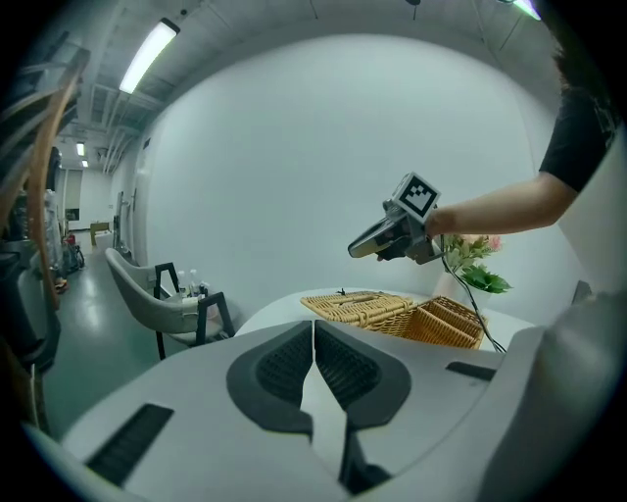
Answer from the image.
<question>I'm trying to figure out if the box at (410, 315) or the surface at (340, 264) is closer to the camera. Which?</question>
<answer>the box at (410, 315)</answer>
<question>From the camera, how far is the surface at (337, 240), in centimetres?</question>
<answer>58.9 centimetres</answer>
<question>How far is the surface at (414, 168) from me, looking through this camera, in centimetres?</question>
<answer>46.1 centimetres</answer>
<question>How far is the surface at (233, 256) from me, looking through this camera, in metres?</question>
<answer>0.777 metres</answer>
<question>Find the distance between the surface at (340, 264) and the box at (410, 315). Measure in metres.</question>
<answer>0.372 metres</answer>
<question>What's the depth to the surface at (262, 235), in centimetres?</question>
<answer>69.7 centimetres</answer>
